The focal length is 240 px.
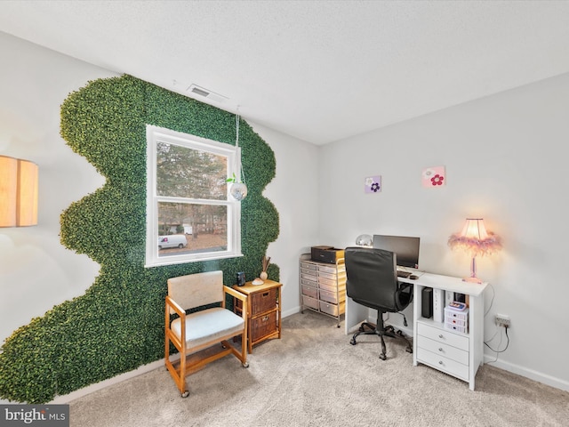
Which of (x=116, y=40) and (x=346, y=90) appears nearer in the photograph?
(x=116, y=40)

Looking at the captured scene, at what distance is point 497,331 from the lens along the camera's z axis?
7.56 feet

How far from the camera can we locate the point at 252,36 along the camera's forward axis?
5.26ft

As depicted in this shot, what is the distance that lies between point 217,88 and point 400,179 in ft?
7.80

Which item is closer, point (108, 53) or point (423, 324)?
point (108, 53)

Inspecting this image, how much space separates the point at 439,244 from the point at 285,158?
2225mm

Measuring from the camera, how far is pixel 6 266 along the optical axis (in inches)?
62.0

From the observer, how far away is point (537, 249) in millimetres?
2115

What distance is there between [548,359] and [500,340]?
12.1 inches

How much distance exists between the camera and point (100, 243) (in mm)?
1918

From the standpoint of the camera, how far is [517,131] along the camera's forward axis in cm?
222

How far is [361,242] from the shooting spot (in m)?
3.19

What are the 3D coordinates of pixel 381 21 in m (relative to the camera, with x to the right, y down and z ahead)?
(0.61, -1.20, 1.48)

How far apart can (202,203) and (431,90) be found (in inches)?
102

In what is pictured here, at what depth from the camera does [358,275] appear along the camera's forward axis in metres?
2.53

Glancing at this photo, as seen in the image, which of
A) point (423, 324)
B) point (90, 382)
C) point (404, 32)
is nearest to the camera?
point (404, 32)

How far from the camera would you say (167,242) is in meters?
2.40

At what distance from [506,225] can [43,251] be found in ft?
12.8

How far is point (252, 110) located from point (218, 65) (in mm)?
831

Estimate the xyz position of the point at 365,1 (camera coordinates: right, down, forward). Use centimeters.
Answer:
(46, -121, 135)

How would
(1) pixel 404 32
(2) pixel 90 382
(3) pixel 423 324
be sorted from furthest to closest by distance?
(3) pixel 423 324 > (2) pixel 90 382 > (1) pixel 404 32

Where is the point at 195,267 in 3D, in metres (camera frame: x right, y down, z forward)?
(-0.94, 0.56, 2.47)

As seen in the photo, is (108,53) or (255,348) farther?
(255,348)
